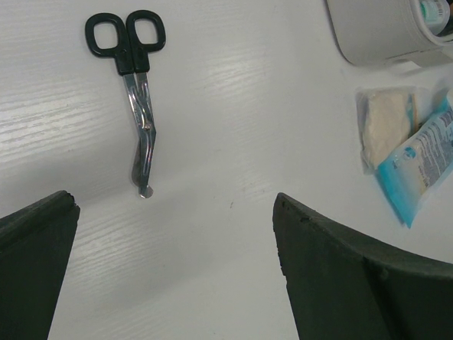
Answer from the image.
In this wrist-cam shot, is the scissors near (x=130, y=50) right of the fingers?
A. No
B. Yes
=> A
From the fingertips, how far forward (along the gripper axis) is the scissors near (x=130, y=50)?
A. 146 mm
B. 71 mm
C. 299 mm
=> A
